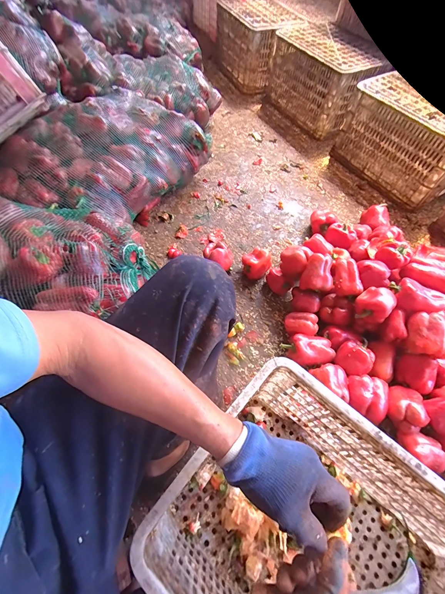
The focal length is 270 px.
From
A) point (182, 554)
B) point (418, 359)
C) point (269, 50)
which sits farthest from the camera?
point (269, 50)

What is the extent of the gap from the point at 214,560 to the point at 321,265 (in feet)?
2.31

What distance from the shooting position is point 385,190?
1153mm

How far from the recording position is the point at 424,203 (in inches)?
42.80

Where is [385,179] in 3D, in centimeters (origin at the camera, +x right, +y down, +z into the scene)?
(69.8, -50.4, 114.5)

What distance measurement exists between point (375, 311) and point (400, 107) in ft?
2.83

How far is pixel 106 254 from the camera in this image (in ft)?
2.16

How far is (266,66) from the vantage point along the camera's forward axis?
168.5 centimetres

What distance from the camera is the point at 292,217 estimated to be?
3.516 ft

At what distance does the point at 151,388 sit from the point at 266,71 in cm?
212.7

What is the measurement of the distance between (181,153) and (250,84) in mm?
1180

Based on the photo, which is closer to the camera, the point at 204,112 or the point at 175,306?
the point at 175,306

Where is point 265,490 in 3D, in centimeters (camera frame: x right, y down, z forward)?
(4.6, 20.9, 28.9)

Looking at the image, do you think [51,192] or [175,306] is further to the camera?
[51,192]

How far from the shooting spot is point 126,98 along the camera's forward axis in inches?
47.91

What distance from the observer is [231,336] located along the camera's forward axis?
0.77 metres

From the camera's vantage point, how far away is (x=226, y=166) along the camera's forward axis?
1.30 m

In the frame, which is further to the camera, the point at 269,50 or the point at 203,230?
the point at 269,50

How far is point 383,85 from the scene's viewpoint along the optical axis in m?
1.10

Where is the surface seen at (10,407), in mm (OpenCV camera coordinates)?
(-329, 172, 415)

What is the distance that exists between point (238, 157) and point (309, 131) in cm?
44.4

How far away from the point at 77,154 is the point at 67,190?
10.87 inches

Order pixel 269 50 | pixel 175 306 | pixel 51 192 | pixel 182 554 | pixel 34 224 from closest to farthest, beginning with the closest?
pixel 175 306
pixel 182 554
pixel 34 224
pixel 51 192
pixel 269 50
